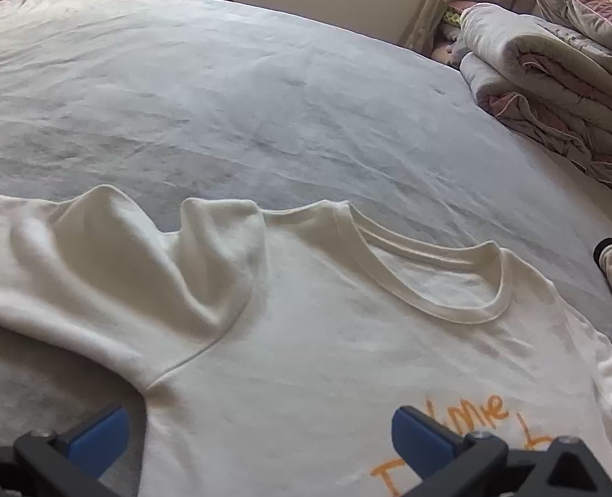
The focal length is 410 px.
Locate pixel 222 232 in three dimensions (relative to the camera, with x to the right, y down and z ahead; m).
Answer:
(-0.048, -0.010, 0.233)

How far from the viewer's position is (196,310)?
0.198 m

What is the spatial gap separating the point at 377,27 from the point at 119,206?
2.364m

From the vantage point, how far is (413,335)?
9.79 inches

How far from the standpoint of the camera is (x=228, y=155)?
350 millimetres

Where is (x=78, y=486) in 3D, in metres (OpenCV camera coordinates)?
(-0.043, 0.044, 0.059)

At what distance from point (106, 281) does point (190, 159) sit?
155 mm

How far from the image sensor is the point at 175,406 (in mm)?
160

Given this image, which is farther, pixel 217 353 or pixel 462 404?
pixel 462 404

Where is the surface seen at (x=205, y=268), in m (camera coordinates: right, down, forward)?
(-0.053, 0.010, 0.213)

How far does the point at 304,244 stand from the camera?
0.280 m

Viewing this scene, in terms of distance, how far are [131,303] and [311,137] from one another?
290mm

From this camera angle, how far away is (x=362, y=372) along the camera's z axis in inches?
8.42

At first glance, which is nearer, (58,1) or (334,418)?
(334,418)

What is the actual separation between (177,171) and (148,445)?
0.223 meters

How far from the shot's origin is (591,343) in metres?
0.307

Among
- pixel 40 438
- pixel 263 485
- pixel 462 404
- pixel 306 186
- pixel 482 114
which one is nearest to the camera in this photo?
pixel 40 438

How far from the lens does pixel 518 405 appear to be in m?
0.227

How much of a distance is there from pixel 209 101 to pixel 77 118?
15.1 cm

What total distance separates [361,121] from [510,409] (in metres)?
0.402

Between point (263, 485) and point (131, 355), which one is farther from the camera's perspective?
point (131, 355)

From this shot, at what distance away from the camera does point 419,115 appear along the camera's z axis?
25.17 inches

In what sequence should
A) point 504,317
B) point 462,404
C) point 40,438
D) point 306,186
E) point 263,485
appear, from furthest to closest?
point 306,186 → point 504,317 → point 462,404 → point 263,485 → point 40,438
